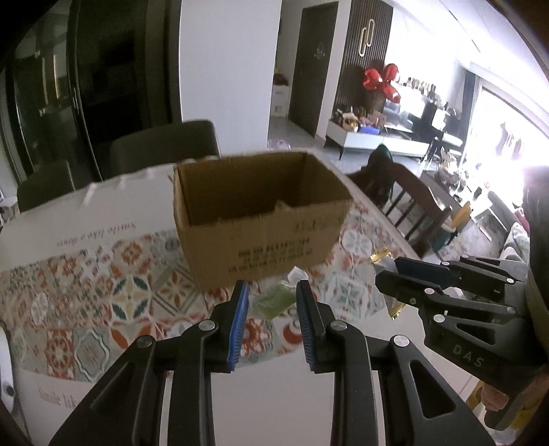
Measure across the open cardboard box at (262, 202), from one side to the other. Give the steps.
Actual span: about 20.0 cm
Edges: (252, 153), (277, 274)
Apparent span = sqrt((277 - 252)^2 + (274 - 153)^2) = 124 px
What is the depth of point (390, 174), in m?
0.62
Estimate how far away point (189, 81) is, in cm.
92.1
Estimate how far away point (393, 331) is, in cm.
28.6
